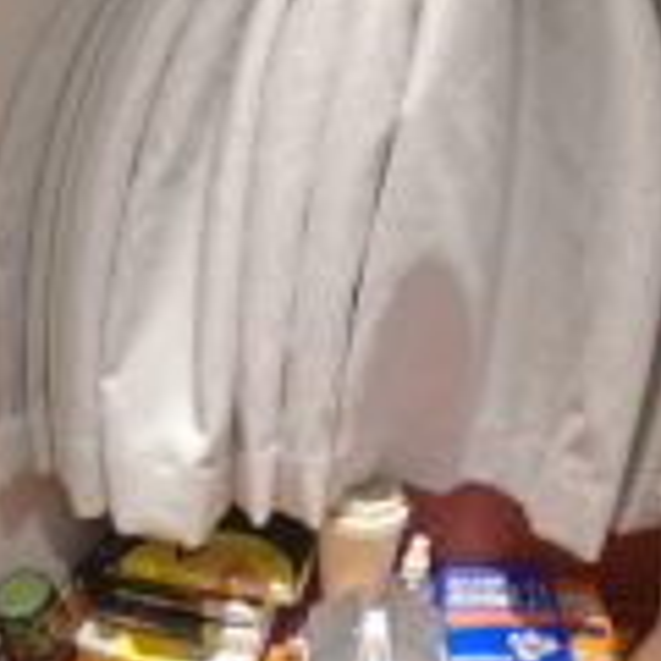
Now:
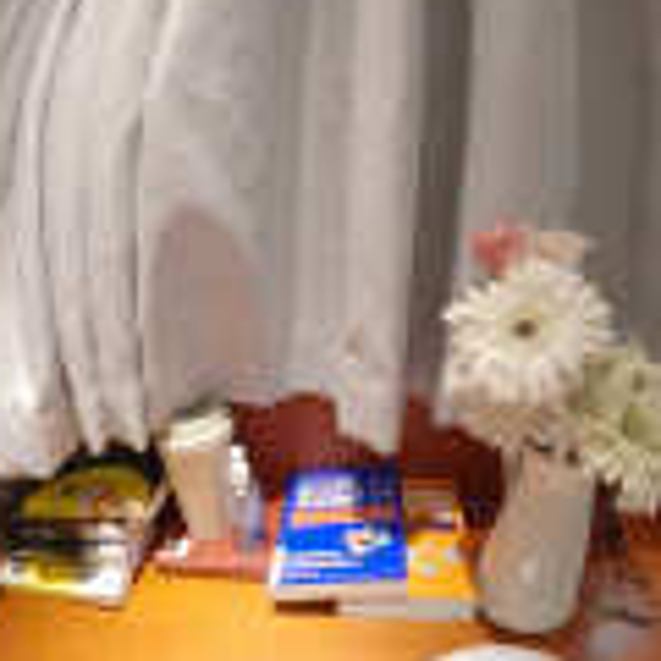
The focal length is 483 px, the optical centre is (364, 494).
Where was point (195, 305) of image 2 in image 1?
[406, 371]
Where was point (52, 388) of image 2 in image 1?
[222, 436]
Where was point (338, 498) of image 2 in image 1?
[493, 596]
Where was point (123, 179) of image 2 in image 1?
[364, 199]
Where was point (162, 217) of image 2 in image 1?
[405, 258]
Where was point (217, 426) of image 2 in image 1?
[397, 511]
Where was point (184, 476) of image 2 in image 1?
[345, 561]
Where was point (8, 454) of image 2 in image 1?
[142, 506]
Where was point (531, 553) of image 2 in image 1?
out of view
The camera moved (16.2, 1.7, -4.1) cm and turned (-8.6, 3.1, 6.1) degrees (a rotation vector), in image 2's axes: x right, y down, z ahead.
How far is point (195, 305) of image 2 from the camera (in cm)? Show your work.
In image 1: (406, 371)
Lens distortion: too large to triangulate
Estimated depth ≈ 41.8 cm
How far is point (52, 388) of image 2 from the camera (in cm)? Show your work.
In image 1: (222, 436)
Lens distortion: too large to triangulate
Estimated depth ≈ 37.3 cm
